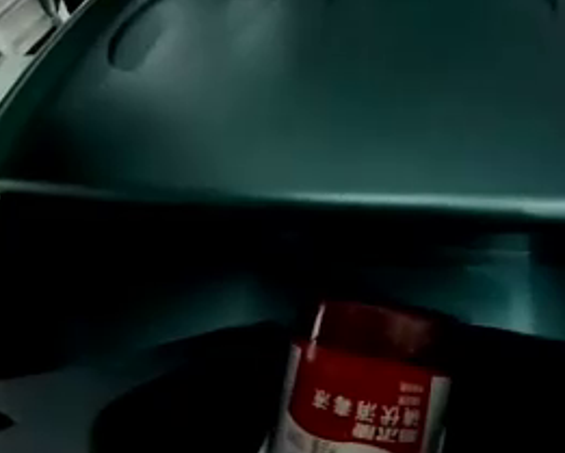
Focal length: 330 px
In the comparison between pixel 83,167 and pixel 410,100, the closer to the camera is pixel 410,100.
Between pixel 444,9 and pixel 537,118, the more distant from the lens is pixel 444,9.
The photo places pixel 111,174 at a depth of 10.1cm.
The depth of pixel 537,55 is 6.4cm.
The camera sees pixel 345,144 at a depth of 7.6cm.
